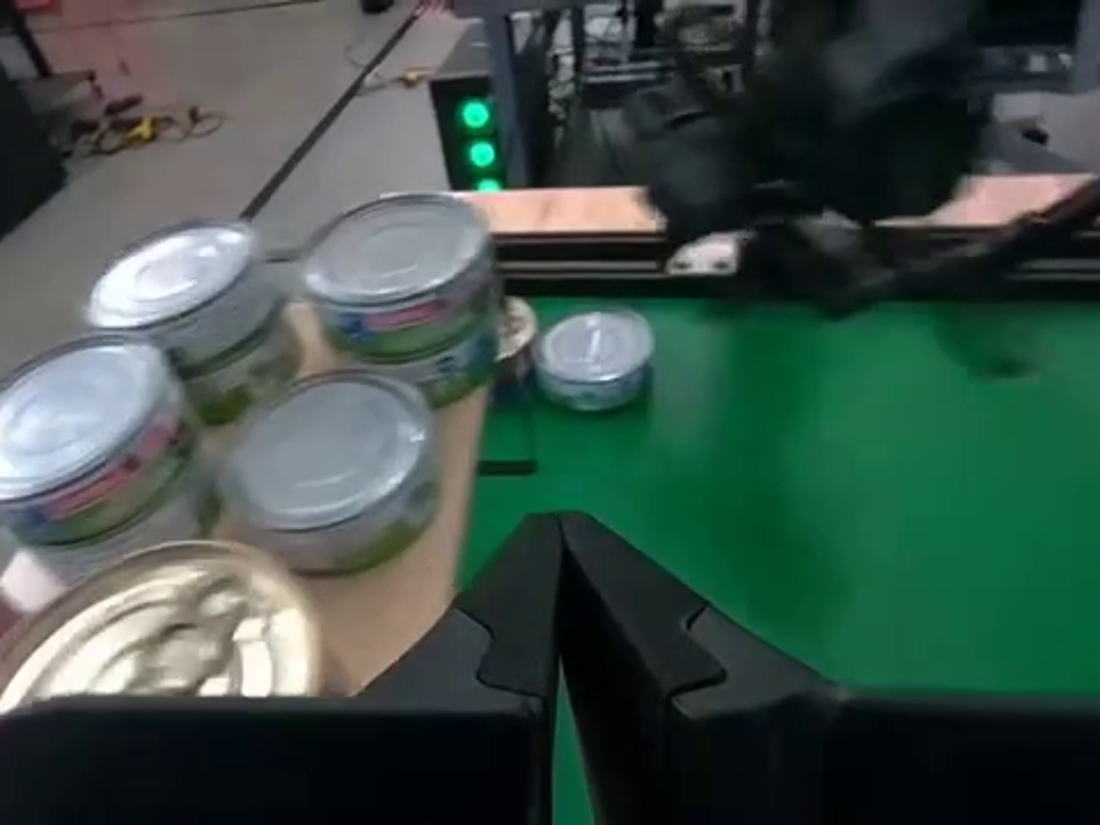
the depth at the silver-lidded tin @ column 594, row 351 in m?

0.524 m.

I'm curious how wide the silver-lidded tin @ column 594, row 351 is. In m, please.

0.080 m.

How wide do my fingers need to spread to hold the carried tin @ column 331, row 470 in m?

0.083 m.

